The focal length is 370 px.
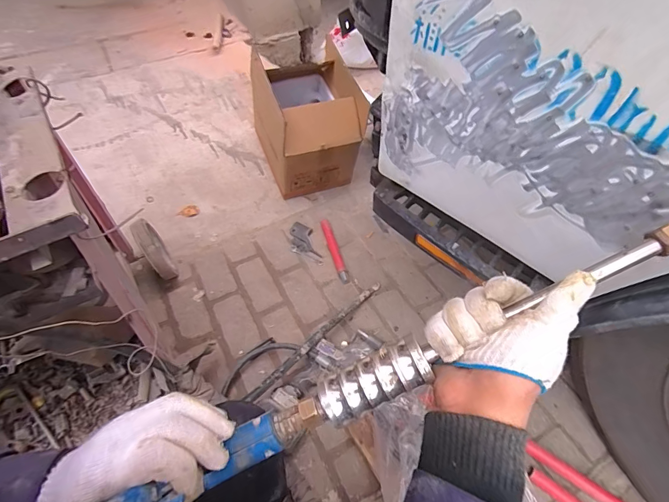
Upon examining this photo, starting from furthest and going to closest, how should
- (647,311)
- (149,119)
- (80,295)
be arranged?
(149,119)
(80,295)
(647,311)

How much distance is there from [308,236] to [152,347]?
24.13 inches

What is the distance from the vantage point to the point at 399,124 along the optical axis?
0.54 metres

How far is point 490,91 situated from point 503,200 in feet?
0.46

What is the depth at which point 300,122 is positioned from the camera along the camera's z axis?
1059mm

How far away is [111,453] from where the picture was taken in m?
0.28

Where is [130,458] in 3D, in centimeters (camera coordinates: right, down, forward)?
(-15.4, 15.6, 27.5)

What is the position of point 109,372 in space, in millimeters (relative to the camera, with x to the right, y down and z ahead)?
(-482, 261, 782)

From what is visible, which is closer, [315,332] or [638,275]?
[638,275]

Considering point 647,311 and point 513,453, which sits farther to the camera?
point 647,311

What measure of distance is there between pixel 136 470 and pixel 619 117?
49.8 cm

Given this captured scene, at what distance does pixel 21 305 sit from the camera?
56.3cm

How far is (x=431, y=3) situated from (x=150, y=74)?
4.721ft

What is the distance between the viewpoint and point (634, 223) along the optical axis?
377 mm

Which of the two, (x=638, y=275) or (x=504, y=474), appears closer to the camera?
(x=504, y=474)

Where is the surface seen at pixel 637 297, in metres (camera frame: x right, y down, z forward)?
(0.354, 0.055, 0.427)

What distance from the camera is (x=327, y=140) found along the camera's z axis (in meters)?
1.11

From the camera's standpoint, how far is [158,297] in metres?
1.06

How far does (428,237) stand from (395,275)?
0.52m

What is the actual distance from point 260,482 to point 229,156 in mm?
1106

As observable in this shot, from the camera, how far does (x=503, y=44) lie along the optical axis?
0.37 meters

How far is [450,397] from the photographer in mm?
298

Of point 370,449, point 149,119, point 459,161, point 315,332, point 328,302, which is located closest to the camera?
point 459,161
